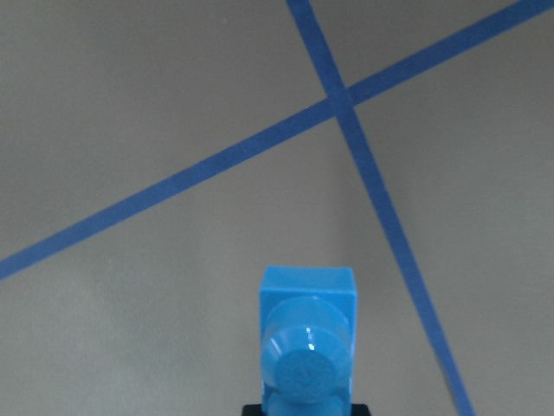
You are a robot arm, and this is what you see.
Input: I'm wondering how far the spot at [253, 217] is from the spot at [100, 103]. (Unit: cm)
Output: Roughly 10.8 cm in a straight line.
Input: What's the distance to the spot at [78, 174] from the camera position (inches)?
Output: I'd estimate 9.3 in.
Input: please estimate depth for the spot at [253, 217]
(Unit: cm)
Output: About 24.6 cm.
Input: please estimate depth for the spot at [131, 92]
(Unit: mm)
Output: The depth is 225 mm.
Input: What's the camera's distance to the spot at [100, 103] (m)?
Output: About 0.226 m.
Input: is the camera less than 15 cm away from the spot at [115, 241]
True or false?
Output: false
